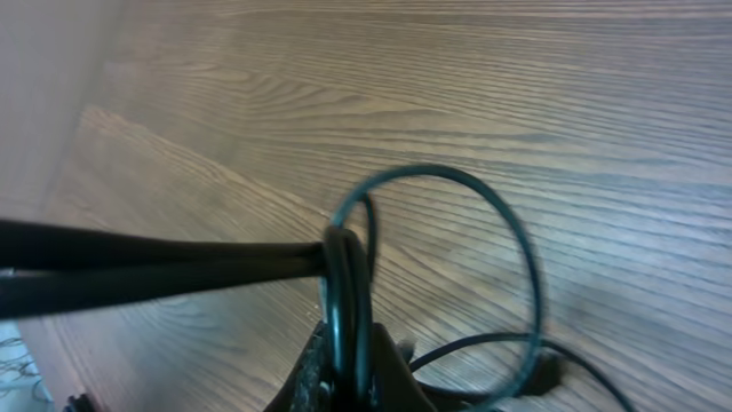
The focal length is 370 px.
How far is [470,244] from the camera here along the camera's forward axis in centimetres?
28.3

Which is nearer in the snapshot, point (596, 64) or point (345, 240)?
point (345, 240)

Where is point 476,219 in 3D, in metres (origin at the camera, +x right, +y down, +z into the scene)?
(0.087, 0.011, 0.285)

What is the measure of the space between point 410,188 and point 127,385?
438 millimetres

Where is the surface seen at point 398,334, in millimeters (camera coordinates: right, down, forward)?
(29, 104, 296)

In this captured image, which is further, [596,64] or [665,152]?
[596,64]

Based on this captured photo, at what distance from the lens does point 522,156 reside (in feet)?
0.913

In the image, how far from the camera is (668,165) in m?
0.231

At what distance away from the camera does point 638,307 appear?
0.223 m

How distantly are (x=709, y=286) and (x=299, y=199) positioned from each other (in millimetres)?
319

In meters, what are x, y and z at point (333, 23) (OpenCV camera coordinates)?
(-0.033, -0.204, 0.418)

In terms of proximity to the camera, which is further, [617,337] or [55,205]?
[55,205]

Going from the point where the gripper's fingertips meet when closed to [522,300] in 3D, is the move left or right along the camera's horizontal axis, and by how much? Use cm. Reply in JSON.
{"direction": "right", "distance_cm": 11.1}

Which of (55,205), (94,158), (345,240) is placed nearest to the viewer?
(345,240)

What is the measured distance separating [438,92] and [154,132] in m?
0.455

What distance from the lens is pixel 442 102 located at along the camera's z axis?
1.062ft

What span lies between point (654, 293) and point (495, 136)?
0.480ft

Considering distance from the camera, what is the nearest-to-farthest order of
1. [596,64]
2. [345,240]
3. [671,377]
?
[345,240], [671,377], [596,64]

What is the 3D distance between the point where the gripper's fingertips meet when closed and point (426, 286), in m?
0.208

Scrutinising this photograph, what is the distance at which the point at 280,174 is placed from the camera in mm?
405

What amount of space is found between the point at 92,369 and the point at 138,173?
0.930ft

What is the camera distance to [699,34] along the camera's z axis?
0.781 feet

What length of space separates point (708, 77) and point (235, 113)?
1.482 feet

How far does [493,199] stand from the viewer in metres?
0.282

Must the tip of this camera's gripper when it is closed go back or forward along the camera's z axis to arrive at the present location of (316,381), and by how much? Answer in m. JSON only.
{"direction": "back", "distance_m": 0.031}

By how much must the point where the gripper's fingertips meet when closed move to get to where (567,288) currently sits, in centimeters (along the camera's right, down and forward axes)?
(13.6, 2.1, 14.9)

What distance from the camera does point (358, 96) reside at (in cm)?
37.4
